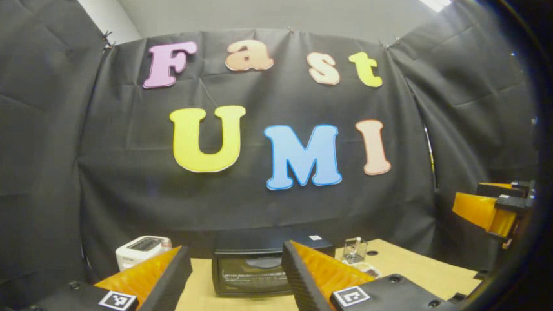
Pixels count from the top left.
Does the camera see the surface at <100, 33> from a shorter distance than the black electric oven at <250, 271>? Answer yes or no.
No.
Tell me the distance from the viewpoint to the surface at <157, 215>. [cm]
It's about 79.3 cm away.
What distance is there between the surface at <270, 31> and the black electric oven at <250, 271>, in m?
They're about 1.505 m apart.
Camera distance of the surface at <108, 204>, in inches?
Its depth is about 28.8 in.
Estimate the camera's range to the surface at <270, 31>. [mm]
Around 1182 mm.
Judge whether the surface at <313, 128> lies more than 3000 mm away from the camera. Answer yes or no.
No.
